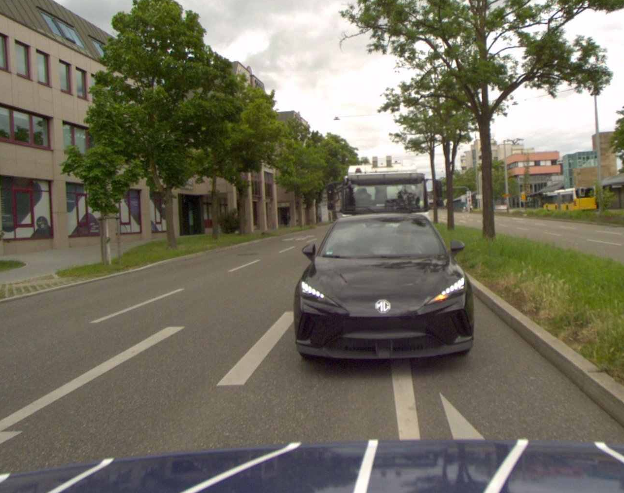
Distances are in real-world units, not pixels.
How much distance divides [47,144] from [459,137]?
21.1m

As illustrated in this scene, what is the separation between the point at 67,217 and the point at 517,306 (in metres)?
25.0

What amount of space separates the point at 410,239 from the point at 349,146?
232 ft

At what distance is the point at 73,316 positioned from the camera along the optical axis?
28.2 ft

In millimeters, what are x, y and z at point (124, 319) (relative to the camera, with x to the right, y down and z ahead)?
(-3032, 1193, 8069)

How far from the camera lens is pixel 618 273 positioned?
26.2 feet

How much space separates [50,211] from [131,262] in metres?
10.8

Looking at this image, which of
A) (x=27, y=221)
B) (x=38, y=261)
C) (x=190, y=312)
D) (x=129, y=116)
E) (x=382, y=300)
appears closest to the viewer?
(x=382, y=300)

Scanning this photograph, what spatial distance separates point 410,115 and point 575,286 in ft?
69.4

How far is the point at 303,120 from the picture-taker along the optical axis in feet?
204

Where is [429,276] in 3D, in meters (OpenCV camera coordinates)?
(1.28, 0.31, 4.54)

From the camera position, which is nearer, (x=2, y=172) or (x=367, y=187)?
(x=367, y=187)

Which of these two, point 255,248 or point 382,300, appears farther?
point 255,248

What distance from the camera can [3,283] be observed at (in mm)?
15090

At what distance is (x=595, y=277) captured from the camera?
7.66 m

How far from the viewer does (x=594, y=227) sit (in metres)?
27.3

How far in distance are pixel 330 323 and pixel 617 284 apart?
5.11 metres

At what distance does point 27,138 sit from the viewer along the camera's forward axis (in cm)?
2700

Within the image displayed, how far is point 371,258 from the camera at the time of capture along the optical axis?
21.3 feet

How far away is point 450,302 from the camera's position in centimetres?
414

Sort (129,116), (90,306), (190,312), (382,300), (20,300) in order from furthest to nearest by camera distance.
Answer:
(129,116) > (20,300) > (90,306) > (190,312) > (382,300)

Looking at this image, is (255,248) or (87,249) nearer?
(255,248)

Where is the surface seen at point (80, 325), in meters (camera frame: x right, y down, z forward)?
(-3.63, 1.25, 7.91)
